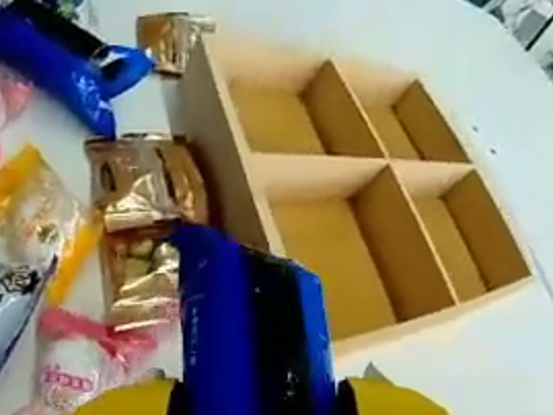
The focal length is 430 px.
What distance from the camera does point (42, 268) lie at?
0.156 metres

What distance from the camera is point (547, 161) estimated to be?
1.731 feet

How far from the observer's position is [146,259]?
19.0cm

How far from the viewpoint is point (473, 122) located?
46.8 cm

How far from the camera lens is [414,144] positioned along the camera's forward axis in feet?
1.175

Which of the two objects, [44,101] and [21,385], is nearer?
[21,385]

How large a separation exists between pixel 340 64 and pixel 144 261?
20.7 centimetres

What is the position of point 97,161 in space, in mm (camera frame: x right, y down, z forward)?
(-95, -24, 216)

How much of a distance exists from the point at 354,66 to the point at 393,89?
5.8cm

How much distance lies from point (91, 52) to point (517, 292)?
0.297 metres

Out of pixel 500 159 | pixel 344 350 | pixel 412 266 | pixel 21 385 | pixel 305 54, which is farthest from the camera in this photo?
pixel 500 159

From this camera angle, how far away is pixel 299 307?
11.8 cm

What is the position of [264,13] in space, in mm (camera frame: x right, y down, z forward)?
(-11, -192, 399)

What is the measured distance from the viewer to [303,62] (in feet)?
0.983

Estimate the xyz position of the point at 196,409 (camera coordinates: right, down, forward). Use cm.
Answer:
(-1.8, 4.6, 9.0)

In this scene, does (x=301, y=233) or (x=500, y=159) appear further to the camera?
(x=500, y=159)

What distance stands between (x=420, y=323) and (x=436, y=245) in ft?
0.379

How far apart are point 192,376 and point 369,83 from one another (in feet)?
0.973

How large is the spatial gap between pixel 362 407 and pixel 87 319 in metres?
0.126

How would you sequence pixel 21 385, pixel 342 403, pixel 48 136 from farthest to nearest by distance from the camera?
pixel 48 136
pixel 21 385
pixel 342 403

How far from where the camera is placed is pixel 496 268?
290mm

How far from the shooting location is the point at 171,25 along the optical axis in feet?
0.996
